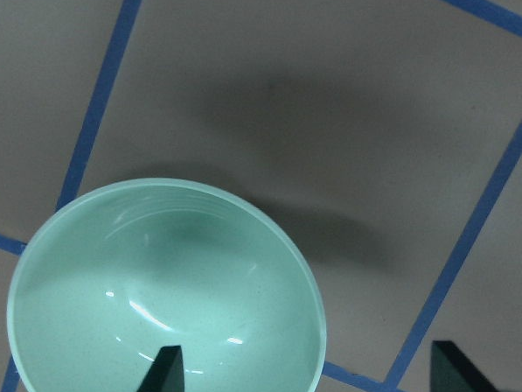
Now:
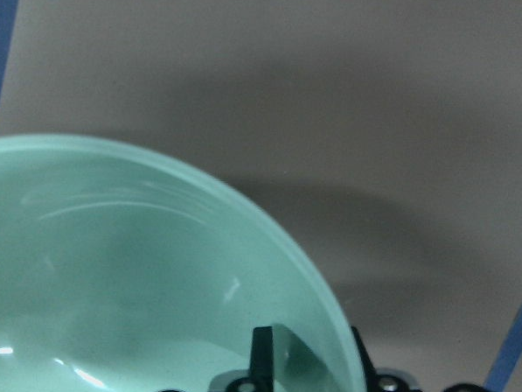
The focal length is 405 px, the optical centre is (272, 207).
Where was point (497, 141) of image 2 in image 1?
[417, 189]
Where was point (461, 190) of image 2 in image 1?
[391, 219]
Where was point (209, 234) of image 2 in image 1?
[223, 233]
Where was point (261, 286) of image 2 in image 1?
[254, 270]
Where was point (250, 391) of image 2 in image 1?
on the gripper
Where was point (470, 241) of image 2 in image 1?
[396, 253]
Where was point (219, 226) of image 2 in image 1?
[230, 228]
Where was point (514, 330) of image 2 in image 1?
[422, 316]
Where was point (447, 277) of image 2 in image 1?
[379, 276]
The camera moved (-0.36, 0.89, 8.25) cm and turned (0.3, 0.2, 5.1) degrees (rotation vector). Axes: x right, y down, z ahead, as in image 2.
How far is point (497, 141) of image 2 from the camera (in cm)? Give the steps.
In image 1: (417, 189)
Lens distortion: small
Without the rotation = (417, 189) rotated by (-0.3, -0.2, -5.1) degrees = (413, 178)
Disparity in x = 413 - 497 = -84 px
Pixels from centre = 413 - 272 = 141 px
Depth = (focal length * move right - pixels from centre * move ahead) / disparity = (405 * (-0.36) - 141 * 8.25) / (-84) = (-145.8 - 1163.25) / (-84) = -1309.05 / (-84) = 15.6 cm
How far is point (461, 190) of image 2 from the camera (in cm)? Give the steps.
In image 1: (391, 219)
Lens distortion: small
Without the rotation = (391, 219) rotated by (-0.3, -0.2, -5.1) degrees = (390, 211)
Disparity in x = 390 - 461 = -71 px
Pixels from centre = 390 - 272 = 118 px
Depth = (focal length * move right - pixels from centre * move ahead) / disparity = (405 * (-0.36) - 118 * 8.25) / (-71) = (-145.8 - 973.5) / (-71) = -1119.3 / (-71) = 15.8 cm
